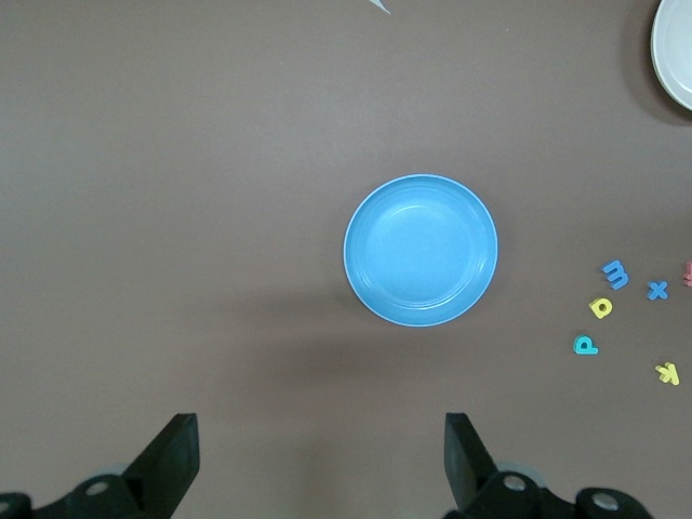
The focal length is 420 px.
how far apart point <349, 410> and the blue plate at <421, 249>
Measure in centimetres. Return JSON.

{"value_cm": 25.0}

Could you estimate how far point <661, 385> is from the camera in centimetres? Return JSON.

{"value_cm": 58.8}

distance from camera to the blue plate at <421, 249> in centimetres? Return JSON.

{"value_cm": 55.3}

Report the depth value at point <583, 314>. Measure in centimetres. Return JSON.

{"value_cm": 57.2}

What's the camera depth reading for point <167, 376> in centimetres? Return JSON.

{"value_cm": 58.9}

